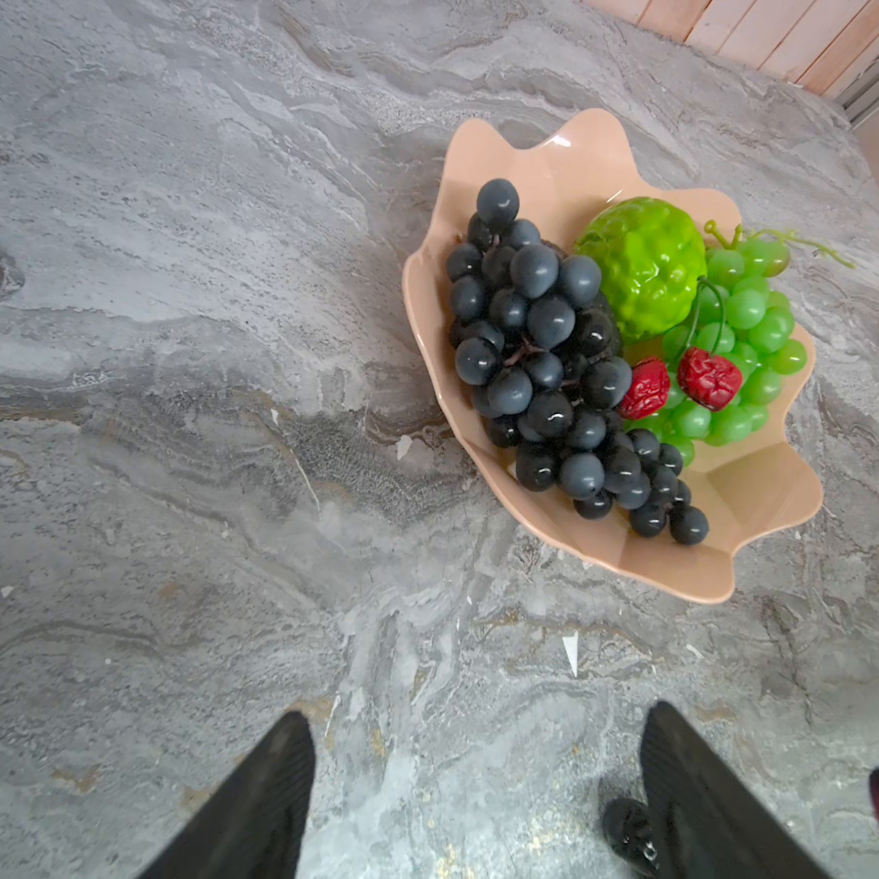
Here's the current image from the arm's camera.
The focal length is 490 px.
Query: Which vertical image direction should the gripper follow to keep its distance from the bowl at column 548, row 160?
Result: Down
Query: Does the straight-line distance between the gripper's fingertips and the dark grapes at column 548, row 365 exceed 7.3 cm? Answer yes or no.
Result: Yes
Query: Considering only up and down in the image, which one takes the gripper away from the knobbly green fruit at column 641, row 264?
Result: Down
